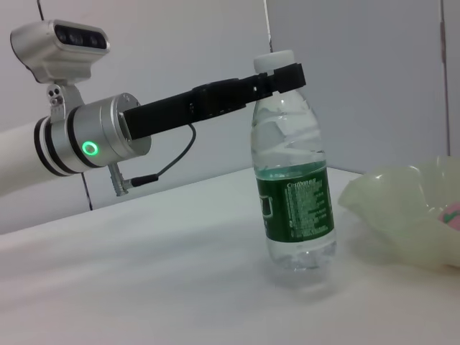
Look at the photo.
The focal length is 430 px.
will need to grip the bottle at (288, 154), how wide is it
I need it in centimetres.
Around 5.8 cm, I'd say.
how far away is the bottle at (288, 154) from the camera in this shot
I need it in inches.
I'd estimate 13.7 in.
